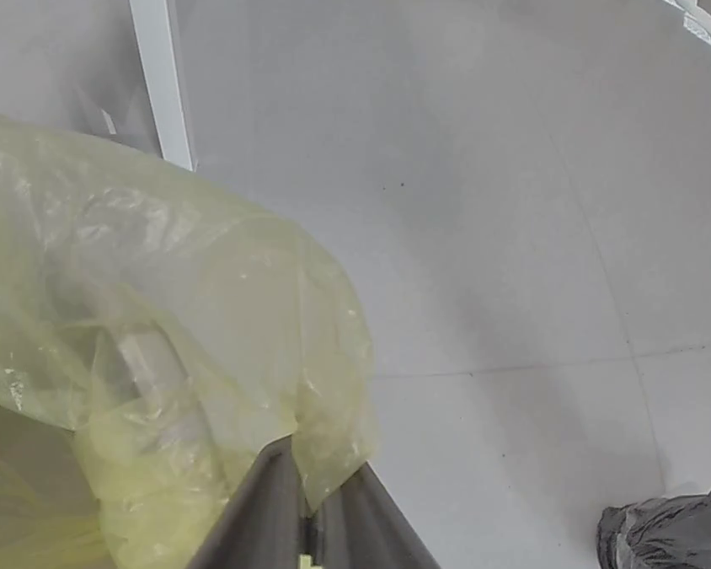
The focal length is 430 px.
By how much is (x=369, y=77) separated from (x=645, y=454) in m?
0.498

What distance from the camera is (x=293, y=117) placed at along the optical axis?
0.445 metres

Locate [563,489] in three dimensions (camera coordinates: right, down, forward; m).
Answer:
(0.169, 0.168, 0.328)

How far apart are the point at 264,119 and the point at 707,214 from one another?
0.594m

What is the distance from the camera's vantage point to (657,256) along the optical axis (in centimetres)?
45.2

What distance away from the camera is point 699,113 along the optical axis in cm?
62.4

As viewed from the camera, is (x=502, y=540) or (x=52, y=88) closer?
(x=502, y=540)

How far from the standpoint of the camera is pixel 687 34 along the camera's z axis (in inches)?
31.15

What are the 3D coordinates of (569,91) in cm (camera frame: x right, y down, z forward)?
(32.0, -26.9, 56.4)

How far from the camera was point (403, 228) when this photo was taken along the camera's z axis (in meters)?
0.407

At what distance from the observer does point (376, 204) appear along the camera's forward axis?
0.413m

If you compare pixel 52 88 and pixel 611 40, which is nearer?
pixel 52 88

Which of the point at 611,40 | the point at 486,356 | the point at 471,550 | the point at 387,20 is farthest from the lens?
the point at 611,40

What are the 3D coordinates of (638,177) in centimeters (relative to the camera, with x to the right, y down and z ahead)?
(37.4, -12.7, 50.6)

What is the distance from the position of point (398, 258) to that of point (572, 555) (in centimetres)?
28.9

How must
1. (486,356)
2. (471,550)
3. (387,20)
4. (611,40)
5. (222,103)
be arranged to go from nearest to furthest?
(471,550), (486,356), (222,103), (387,20), (611,40)

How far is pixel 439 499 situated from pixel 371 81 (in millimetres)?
446

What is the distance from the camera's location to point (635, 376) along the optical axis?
382 millimetres

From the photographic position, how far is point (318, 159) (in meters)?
0.426

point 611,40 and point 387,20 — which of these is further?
point 611,40

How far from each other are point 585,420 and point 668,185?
36.5cm

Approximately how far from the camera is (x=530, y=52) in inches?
23.29

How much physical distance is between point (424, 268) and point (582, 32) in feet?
2.038
